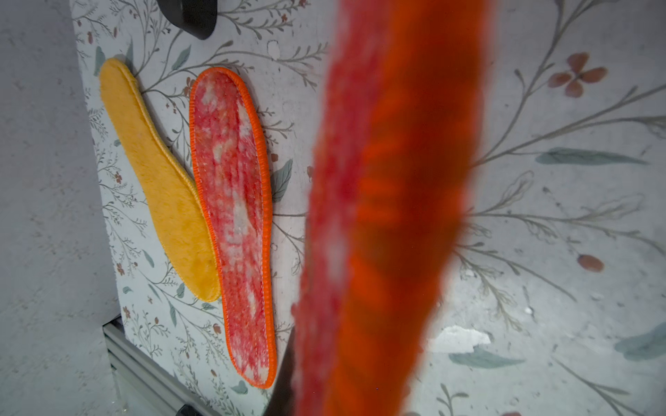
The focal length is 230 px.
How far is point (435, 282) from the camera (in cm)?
12.1
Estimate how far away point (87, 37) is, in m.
0.256
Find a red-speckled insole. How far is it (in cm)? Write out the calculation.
Pixel: (225, 158)
Endpoints: (211, 70), (269, 385)
Span in the image = √((269 − 211)² + (385 − 70)²) = 320 px
Actual span ≈ 23.1 cm
Distance = focal length × actual span ÷ span in the image = 230 × 23.1 ÷ 320 = 16.6 cm
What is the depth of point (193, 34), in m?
0.166
